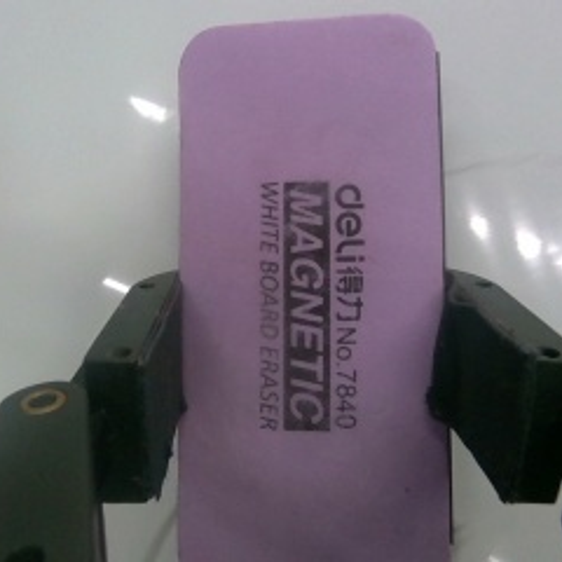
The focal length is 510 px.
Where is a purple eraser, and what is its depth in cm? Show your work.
Position in the image: (314, 439)
Opposite edges: (183, 289), (441, 289)
Size in the image = 441 − 183 = 258 px
Real size ≈ 4.7 cm
Depth = focal length × real size ÷ size in the image = 510 × 4.7 ÷ 258 = 9.3 cm
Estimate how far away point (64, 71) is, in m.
0.17
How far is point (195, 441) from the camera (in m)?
0.10
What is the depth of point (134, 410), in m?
0.07
